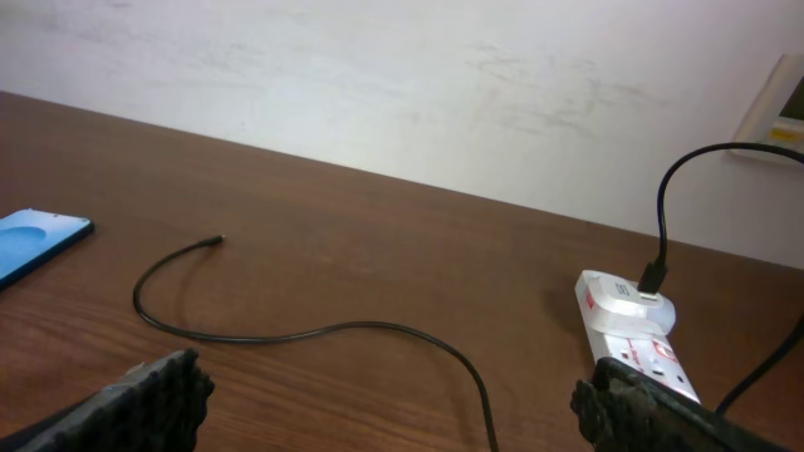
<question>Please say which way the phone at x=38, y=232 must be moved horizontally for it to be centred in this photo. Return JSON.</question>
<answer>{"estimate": "right"}</answer>
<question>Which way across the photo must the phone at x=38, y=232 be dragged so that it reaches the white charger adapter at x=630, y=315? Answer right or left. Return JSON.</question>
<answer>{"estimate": "right"}</answer>
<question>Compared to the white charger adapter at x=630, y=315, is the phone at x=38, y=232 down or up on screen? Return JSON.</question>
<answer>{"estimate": "up"}</answer>
